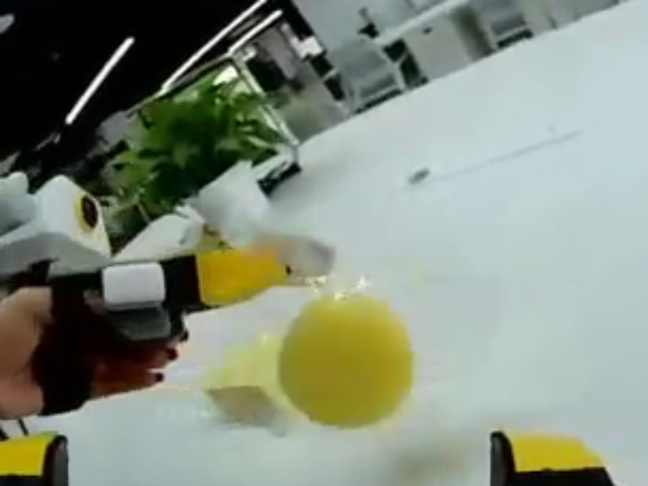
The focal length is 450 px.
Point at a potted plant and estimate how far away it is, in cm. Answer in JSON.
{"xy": [205, 133], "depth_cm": 87.3}
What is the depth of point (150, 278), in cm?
22.6
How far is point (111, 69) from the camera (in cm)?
513.4
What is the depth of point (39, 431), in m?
0.721
